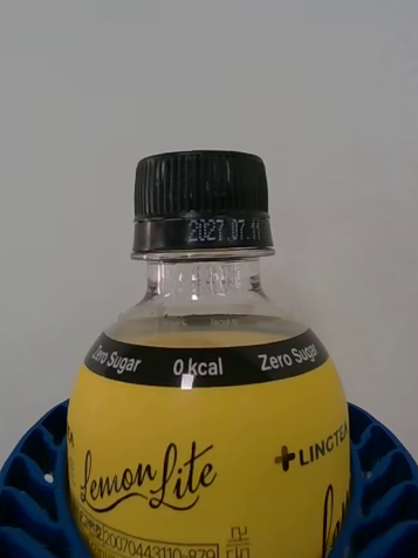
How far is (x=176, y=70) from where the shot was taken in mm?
200

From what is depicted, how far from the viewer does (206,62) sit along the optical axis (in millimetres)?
196

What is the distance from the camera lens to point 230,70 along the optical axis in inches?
7.71

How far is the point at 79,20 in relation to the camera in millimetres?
206

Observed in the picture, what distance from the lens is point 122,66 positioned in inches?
8.08

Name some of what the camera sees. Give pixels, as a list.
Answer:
- black cap (201, 202)

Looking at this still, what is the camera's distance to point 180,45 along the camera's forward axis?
0.197m

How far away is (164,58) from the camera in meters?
0.200

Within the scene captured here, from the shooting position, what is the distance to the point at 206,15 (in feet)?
0.634
